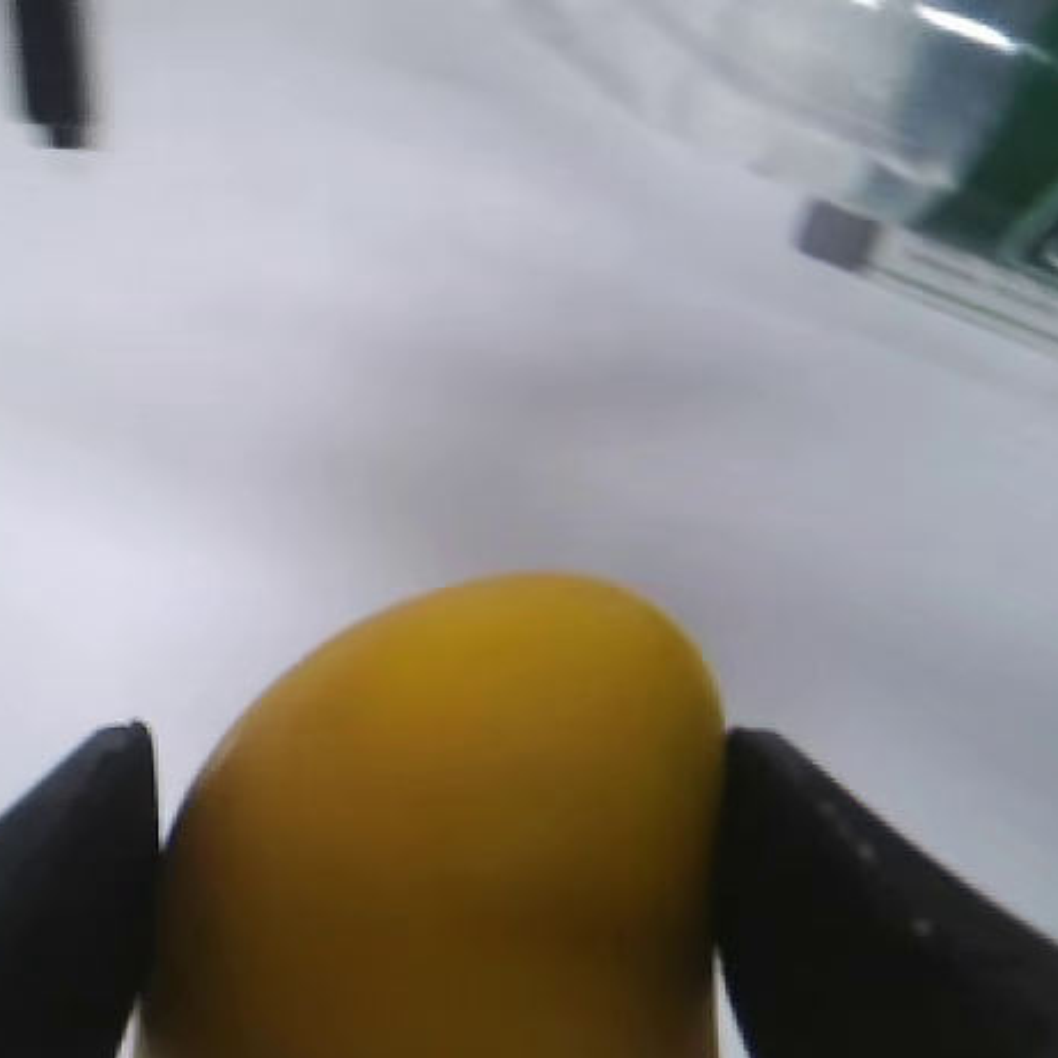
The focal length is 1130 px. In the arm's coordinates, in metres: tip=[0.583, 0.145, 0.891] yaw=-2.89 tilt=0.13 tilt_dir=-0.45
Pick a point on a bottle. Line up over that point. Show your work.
Bottle: pixel (976, 125)
Where the gripper would land: (434, 845)
Gap right in the image ≈ 0.069 m
Gap up in the image ≈ 0.075 m
Image right, in the arm's axes = (cos(yaw), sin(yaw)) = (cos(-2.89), sin(-2.89)) = (-0.969, -0.249)
Image up, in the arm's axes = (-sin(yaw), cos(yaw)) = (0.249, -0.969)
Move = gap right × image right + gap up × image up = 0.069 × (-0.969, -0.249) + 0.075 × (0.249, -0.969) = (-0.048, -0.090) m
New position = tip + move = (0.583, 0.145) + (-0.048, -0.090) = (0.535, 0.055) m
Length of the move = √((-0.048)² + (-0.090)²) = 0.102 m
Lined up already (within 0.02 m)? 0.102 ≥ 0.02, so no
